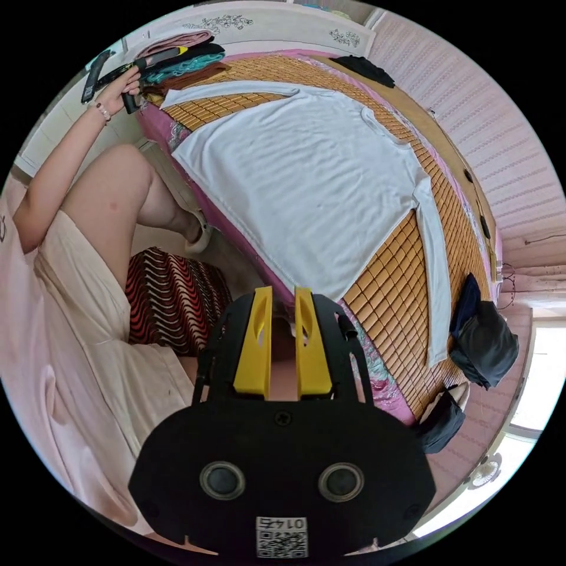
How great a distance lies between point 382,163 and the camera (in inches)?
12.86

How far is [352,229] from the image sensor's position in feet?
0.95

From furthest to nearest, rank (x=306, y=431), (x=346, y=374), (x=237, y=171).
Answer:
1. (x=237, y=171)
2. (x=346, y=374)
3. (x=306, y=431)

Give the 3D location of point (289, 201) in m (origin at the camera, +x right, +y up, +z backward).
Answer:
(0.010, 0.157, -0.275)

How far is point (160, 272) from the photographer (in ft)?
0.90

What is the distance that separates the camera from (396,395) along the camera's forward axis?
12.78 inches

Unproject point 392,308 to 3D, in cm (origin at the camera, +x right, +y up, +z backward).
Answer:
(23.2, -3.9, -31.2)

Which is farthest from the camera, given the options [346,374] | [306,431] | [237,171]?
[237,171]

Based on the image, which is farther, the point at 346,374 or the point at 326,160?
the point at 326,160

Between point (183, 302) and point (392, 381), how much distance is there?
1.691ft

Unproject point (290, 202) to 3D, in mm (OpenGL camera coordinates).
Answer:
(12, 156, -275)

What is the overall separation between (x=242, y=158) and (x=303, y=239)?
0.21m

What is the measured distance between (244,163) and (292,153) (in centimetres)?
10.4

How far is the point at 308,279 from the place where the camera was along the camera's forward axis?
10.96 inches

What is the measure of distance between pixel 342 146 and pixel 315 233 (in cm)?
26.9

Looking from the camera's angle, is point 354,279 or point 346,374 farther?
point 354,279

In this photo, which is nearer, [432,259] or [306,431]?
[306,431]

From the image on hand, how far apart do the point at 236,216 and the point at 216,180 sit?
0.09 m

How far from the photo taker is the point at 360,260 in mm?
288

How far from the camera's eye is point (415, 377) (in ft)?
1.09

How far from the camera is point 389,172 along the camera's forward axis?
329 millimetres

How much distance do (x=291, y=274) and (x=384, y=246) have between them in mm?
215

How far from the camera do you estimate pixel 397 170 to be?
13.26 inches
